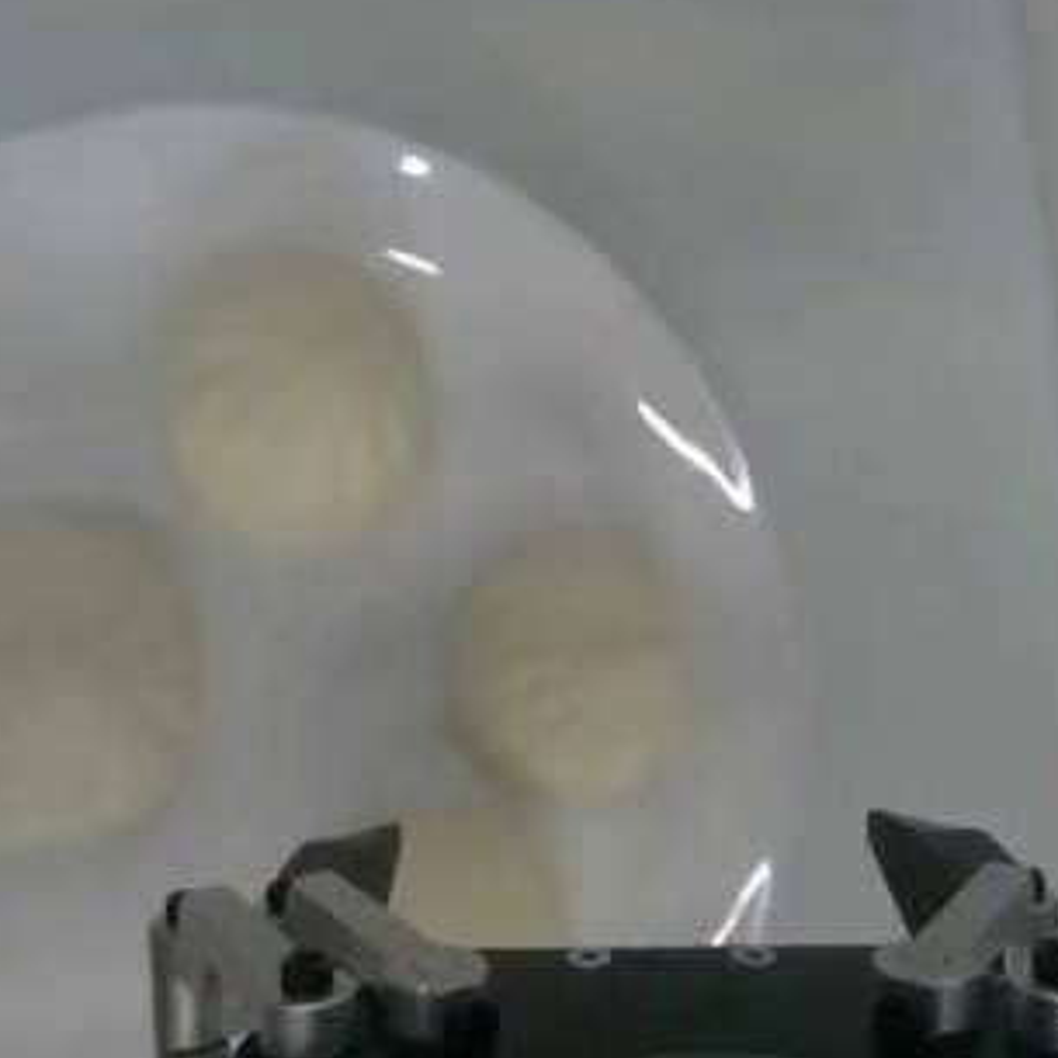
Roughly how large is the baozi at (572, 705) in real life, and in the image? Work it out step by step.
Physical size: about 8.6 cm
Endpoints: (572, 529), (572, 803)
Size in the image = 803 - 529 = 274 px
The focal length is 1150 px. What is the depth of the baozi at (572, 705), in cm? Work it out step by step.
Depth = focal length * physical size / size in the image = 1150 * 8.6 / 274 = 36.1 cm
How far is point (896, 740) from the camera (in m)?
0.443
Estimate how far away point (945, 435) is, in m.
0.481
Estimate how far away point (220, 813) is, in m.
0.300
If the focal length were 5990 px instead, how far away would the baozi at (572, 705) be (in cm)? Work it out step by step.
Depth = focal length * physical size / size in the image = 5990 * 8.6 / 274 = 188.0 cm
